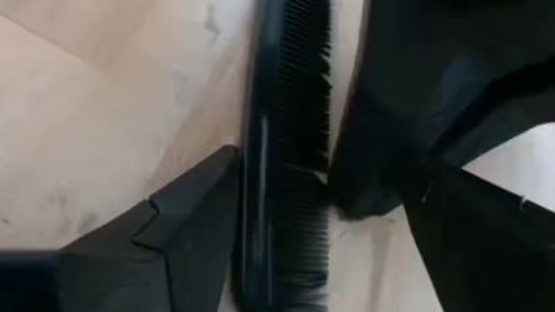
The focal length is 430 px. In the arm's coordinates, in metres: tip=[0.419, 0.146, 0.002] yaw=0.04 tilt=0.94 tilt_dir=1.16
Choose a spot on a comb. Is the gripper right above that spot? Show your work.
Comb: pixel (282, 142)
Going straight down, the gripper lands at: (311, 169)
Offset right in the image ≈ -0.009 m
Offset up in the image ≈ 0.005 m
Image right, in the arm's axes = (cos(yaw), sin(yaw)) = (cos(0.04), sin(0.04)) = (0.999, 0.040)
Image up, in the arm's axes = (-sin(yaw), cos(yaw)) = (-0.040, 0.999)
Move = offset right × image right + offset up × image up = -0.009 × (0.999, 0.040) + 0.005 × (-0.040, 0.999) = (-0.009, 0.005) m
New position = tip + move = (0.419, 0.146) + (-0.009, 0.005) = (0.410, 0.151) m
Distance to move = √((-0.009)² + 0.005²) = 0.010 m
Lined up (within 0.02 m)? 0.010 < 0.02, so yes
